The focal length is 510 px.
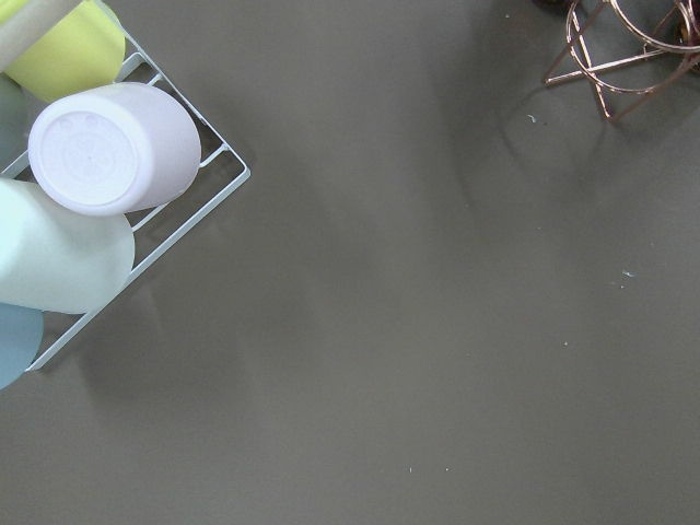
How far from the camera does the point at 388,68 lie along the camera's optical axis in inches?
15.72

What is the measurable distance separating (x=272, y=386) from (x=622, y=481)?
26.6 cm

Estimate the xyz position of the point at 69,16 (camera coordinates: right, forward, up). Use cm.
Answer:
(-15.5, 27.8, 13.7)

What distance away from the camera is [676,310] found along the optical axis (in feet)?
1.249

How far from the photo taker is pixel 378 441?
0.375 meters

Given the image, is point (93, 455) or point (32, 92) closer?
point (32, 92)

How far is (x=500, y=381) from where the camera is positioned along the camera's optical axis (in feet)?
1.239

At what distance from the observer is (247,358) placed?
15.04 inches

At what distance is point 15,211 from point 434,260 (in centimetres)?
26.7

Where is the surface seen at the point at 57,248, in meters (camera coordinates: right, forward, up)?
(-0.145, 0.251, 0.008)

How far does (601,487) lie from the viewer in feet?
1.215

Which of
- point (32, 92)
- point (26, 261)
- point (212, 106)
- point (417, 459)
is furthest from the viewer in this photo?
point (212, 106)

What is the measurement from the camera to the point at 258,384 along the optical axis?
1.247 ft

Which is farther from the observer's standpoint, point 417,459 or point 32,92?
point 417,459

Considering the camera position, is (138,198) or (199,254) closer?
(138,198)

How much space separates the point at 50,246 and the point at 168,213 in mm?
147

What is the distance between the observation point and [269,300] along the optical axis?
0.385m

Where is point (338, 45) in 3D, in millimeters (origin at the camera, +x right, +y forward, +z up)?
(-9, 401, 174)

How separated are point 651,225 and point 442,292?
167 millimetres

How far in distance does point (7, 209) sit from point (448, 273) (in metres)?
0.280

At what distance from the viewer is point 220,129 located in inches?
15.62

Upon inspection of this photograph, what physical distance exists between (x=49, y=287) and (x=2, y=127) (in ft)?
0.387

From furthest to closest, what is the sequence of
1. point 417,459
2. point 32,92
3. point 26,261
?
point 417,459
point 32,92
point 26,261
